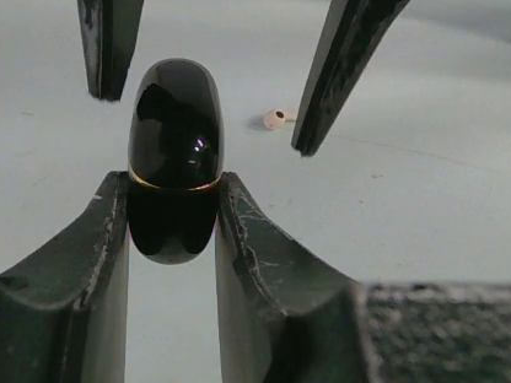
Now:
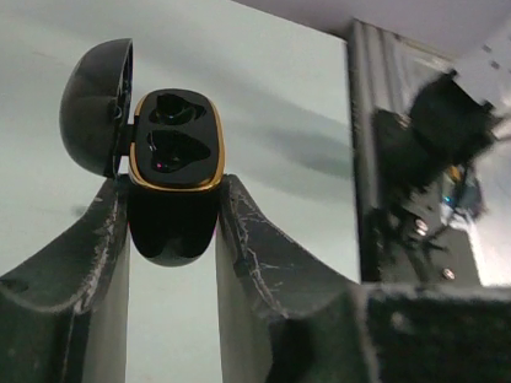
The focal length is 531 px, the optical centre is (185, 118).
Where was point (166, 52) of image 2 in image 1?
out of view
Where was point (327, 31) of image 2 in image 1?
out of view
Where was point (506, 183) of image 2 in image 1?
out of view
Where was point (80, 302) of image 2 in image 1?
on the gripper
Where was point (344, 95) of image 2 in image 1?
out of view
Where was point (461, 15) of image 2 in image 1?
out of view
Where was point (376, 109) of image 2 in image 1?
out of view
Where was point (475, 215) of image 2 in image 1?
out of view
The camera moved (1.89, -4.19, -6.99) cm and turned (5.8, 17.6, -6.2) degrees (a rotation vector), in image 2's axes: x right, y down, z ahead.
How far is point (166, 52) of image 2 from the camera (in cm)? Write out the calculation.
Same point in image 1: out of view, so can't triangulate
Estimated depth ≈ 67.7 cm
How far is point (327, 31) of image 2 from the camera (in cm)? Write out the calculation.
Same point in image 1: out of view, so can't triangulate
Estimated depth ≈ 88.4 cm
